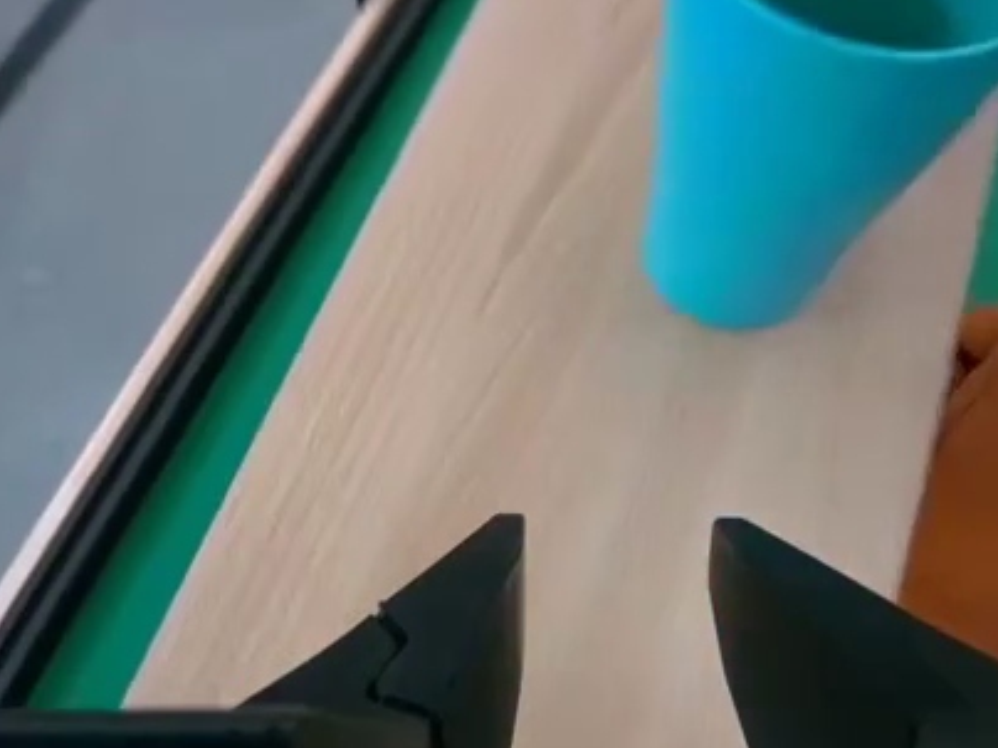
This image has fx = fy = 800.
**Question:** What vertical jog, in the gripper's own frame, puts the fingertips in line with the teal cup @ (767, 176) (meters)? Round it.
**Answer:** up 0.04 meters

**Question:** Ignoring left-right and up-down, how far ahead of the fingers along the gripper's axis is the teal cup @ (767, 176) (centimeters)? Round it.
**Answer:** roughly 9 centimeters

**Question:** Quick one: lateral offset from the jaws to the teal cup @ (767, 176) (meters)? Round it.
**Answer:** right 0.04 meters

